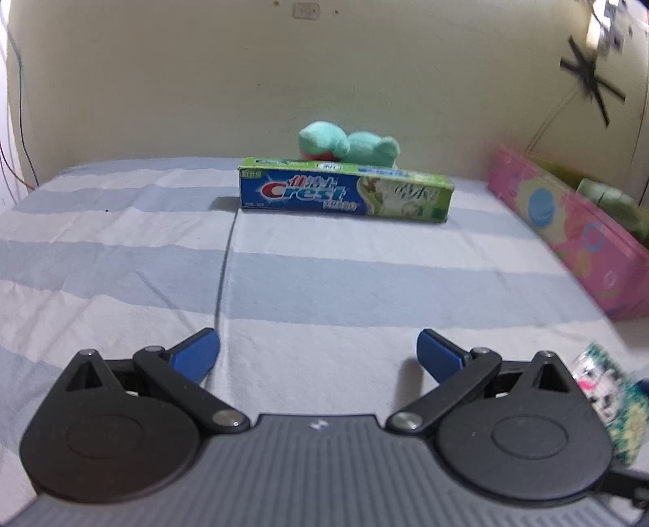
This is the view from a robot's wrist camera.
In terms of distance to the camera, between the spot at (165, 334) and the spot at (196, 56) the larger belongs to the spot at (196, 56).
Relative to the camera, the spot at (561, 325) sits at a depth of 16 cm.
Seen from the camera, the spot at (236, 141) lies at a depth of 37 cm.
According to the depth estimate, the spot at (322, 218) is 25 cm from the camera.
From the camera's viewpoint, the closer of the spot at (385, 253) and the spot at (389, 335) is the spot at (389, 335).
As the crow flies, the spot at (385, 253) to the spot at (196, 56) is 33 cm.
